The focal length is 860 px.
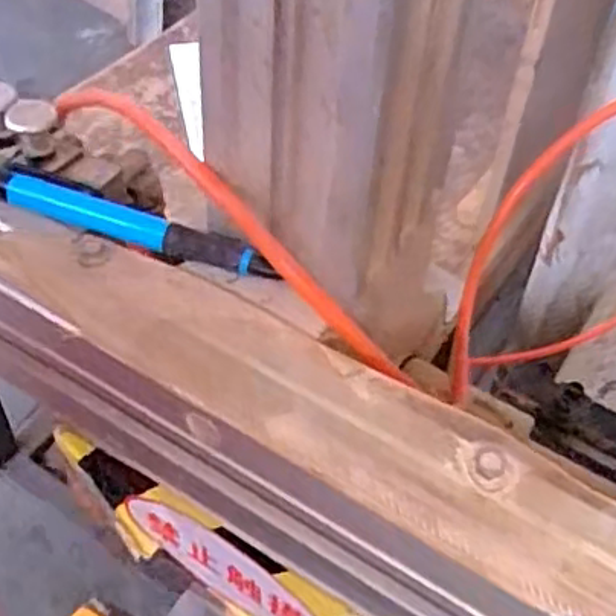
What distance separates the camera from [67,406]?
343 mm

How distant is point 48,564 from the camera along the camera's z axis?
4.238 feet

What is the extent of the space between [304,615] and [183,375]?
0.128 m

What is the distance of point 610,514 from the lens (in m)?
0.253

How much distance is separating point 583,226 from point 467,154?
45.0cm

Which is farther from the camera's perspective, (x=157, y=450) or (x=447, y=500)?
(x=157, y=450)

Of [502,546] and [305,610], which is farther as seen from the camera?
[305,610]

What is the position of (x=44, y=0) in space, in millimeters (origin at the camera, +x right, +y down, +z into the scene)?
(-735, -858, 2383)

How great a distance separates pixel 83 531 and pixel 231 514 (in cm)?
106.2

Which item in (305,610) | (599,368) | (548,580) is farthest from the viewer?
(599,368)

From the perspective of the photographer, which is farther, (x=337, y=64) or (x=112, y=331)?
(x=112, y=331)

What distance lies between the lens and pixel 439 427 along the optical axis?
26.6cm

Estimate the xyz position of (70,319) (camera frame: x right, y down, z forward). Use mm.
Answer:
(-82, 4, 294)

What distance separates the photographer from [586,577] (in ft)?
0.789

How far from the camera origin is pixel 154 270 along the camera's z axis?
0.305 meters

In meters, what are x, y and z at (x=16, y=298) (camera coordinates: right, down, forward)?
(-0.105, -0.004, 0.307)

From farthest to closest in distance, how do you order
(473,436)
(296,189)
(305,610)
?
1. (305,610)
2. (296,189)
3. (473,436)

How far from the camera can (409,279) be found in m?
0.357

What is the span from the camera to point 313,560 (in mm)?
313

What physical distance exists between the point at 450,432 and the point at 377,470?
0.026 metres

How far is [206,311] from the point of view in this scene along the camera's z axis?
0.967 ft

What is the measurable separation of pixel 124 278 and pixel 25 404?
1106 mm

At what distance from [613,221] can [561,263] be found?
8.1 centimetres
